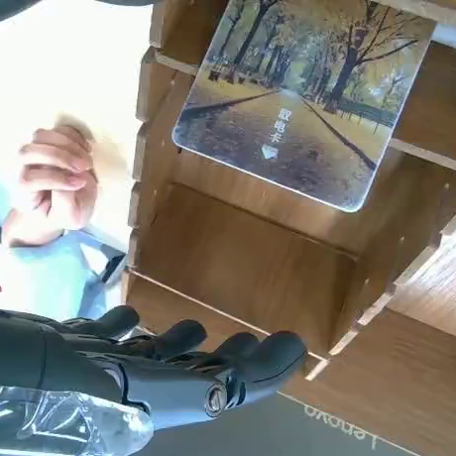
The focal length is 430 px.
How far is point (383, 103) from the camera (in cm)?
12.7
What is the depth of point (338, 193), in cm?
12.7
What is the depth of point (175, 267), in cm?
21.7
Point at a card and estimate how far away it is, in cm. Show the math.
Location: (300, 89)
Edges: (210, 46), (396, 119)
Size in pixels = √((396 - 210)² + (119 - 46)²) = 200 px
Real size ≈ 6.2 cm
Distance = focal length · real size / size in pixels = 430 · 6.2 / 200 = 13.3 cm
